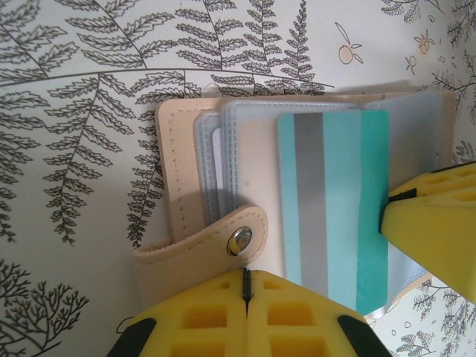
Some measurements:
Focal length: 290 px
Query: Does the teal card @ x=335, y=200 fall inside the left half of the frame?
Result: no
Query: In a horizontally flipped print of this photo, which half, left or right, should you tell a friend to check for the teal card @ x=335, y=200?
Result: left
